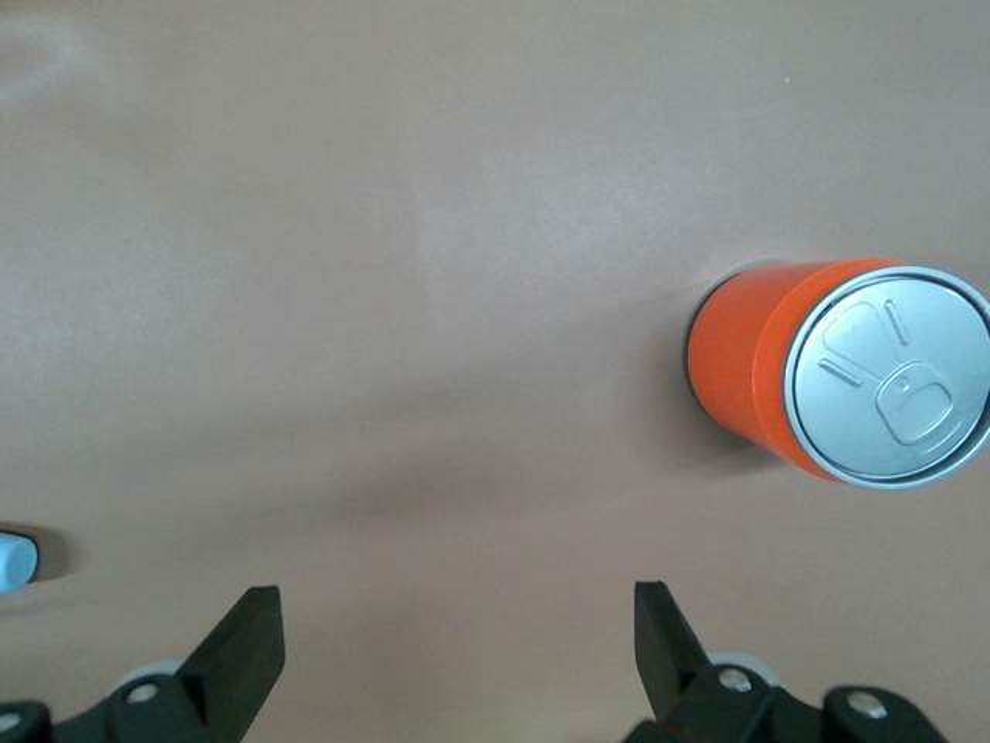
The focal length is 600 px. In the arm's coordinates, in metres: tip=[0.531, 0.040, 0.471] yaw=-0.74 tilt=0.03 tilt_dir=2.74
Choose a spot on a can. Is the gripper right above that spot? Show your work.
Can: pixel (843, 364)
Spot straight below the gripper: (496, 373)
Offset right in the image ≈ 0.258 m
Offset up in the image ≈ 0.029 m
Image right, in the arm's axes = (cos(yaw), sin(yaw)) = (cos(-0.74), sin(-0.74)) = (0.738, -0.674)
Image up, in the arm's axes = (-sin(yaw), cos(yaw)) = (0.674, 0.738)
Move = offset right · image right + offset up · image up = 0.258 · (0.738, -0.674) + 0.029 · (0.674, 0.738) = (0.210, -0.152) m
Target = tip + move = (0.531, 0.040) + (0.210, -0.152) = (0.741, -0.112) m
Length of the move = √(0.210² + (-0.152)²) = 0.259 m
Lined up (within 0.02 m)? 0.259 ≥ 0.02, so no
